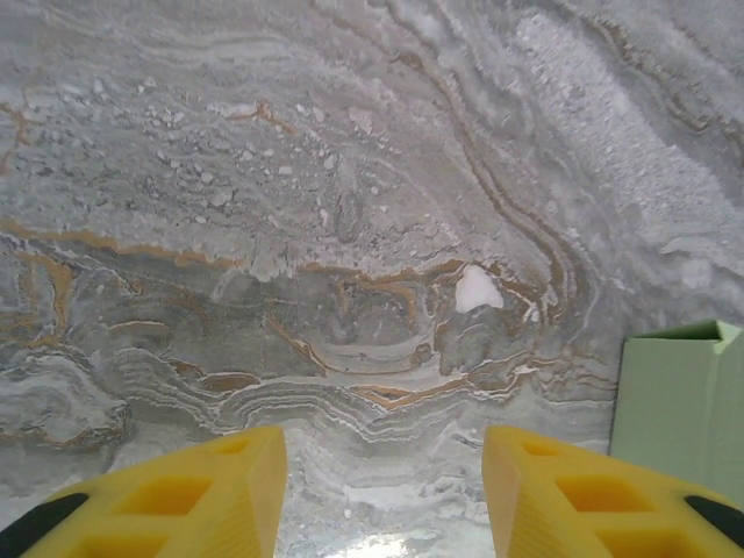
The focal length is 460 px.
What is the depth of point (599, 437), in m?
0.19
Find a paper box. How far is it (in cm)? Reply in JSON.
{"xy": [679, 402], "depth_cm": 16.8}
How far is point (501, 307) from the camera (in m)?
0.18
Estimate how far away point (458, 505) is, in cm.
16.1
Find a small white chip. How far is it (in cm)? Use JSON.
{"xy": [474, 288], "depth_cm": 17.4}
